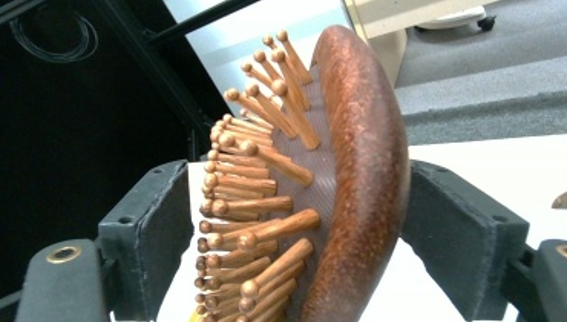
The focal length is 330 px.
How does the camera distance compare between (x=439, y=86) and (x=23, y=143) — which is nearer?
(x=23, y=143)

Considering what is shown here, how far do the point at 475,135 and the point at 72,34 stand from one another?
1.479 m

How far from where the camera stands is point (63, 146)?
3.890 ft

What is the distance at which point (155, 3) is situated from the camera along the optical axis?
1.180m

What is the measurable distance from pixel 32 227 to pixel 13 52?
595 mm

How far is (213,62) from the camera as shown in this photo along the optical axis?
157.8cm

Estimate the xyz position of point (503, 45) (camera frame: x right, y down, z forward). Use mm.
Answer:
(892, -470, 1388)

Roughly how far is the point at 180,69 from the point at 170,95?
117mm

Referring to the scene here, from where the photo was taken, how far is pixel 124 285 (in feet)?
0.234

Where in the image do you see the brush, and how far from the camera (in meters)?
(357, 190), 0.047 meters

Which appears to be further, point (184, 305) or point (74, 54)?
point (74, 54)

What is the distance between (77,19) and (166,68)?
36.0cm

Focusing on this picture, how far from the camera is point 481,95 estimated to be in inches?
48.83

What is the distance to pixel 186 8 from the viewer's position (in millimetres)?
1419

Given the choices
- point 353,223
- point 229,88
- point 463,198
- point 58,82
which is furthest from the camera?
point 229,88

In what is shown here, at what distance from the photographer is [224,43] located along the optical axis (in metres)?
1.484

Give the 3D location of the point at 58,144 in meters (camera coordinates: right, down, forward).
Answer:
(-0.822, -0.059, 1.173)

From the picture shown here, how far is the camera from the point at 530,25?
140.1 centimetres
